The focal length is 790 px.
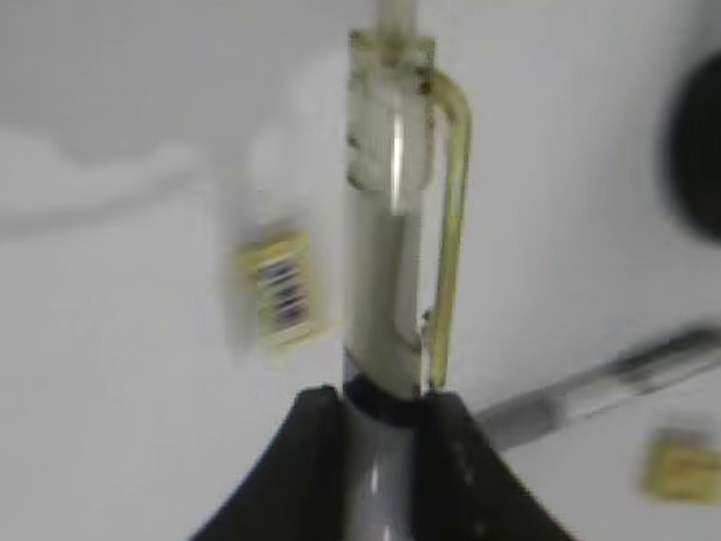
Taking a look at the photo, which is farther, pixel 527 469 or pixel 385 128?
pixel 527 469

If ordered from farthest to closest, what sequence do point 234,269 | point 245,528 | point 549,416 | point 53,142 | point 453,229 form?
point 549,416, point 453,229, point 234,269, point 53,142, point 245,528

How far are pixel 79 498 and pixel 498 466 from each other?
181mm

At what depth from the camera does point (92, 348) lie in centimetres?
23.5

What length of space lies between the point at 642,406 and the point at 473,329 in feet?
0.274

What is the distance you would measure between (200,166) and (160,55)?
0.111 ft

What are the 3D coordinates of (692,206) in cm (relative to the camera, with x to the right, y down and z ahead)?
(12.2, -2.3, 29.1)

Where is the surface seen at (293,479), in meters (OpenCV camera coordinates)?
(-0.008, 0.024, 0.092)

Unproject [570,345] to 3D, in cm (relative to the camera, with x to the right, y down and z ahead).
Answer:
(7.8, 2.8, 29.5)

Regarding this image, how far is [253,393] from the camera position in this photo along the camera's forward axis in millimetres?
254

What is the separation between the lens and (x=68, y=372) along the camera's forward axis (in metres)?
0.233

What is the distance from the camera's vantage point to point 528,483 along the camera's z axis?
0.978 ft

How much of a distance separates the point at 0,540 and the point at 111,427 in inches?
1.69

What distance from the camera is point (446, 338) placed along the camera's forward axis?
0.275 meters

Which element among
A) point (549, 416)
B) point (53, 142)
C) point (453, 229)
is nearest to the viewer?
point (53, 142)

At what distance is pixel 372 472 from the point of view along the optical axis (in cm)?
11.3

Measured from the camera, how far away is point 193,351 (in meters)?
0.246

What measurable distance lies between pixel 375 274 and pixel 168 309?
0.149m

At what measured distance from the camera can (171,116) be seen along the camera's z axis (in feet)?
0.760

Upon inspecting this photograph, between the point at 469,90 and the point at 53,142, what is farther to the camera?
the point at 469,90

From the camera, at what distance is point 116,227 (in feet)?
0.759

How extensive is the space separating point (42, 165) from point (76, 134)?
0.041 feet

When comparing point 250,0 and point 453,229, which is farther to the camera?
point 453,229
